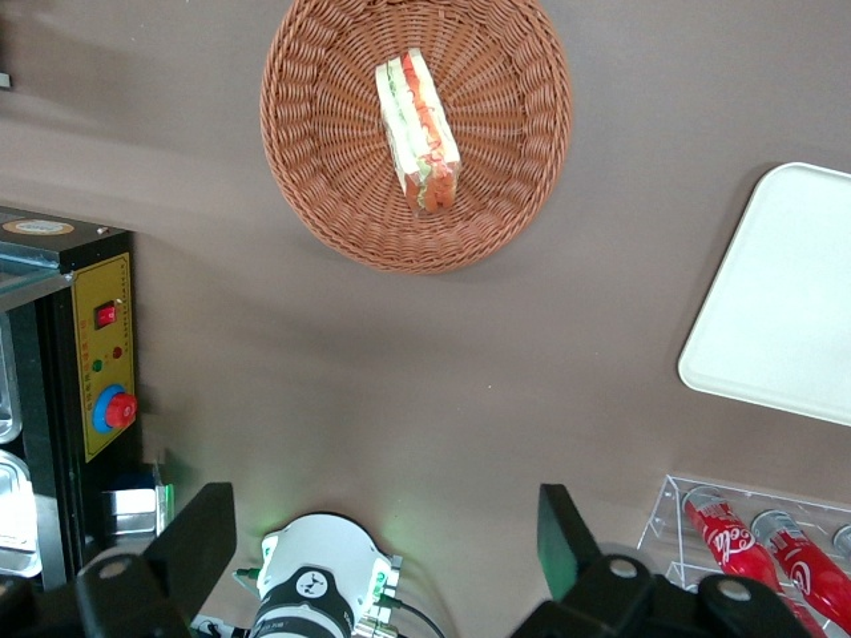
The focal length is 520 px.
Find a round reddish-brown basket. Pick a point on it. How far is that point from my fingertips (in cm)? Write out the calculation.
Where the fingertips would meet: pixel (390, 491), depth ≈ 16.3 cm
Round reddish-brown basket: pixel (306, 172), depth ≈ 53.0 cm
Forward = object depth - fingertip depth = 53.0 - 16.3 = 36.7 cm
Right of the fingertips ≈ -11.4 cm
Down from the fingertips ≈ -21.1 cm
Distance = sqrt(forward^2 + right^2 + down^2) = sqrt(36.7^2 + (-11.4)^2 + (-21.1)^2) = 43.8 cm
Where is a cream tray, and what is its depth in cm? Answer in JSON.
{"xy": [793, 307], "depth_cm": 57.3}
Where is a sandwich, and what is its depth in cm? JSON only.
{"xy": [416, 132], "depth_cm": 43.4}
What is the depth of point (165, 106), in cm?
54.7
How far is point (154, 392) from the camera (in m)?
0.677
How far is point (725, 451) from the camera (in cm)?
64.8
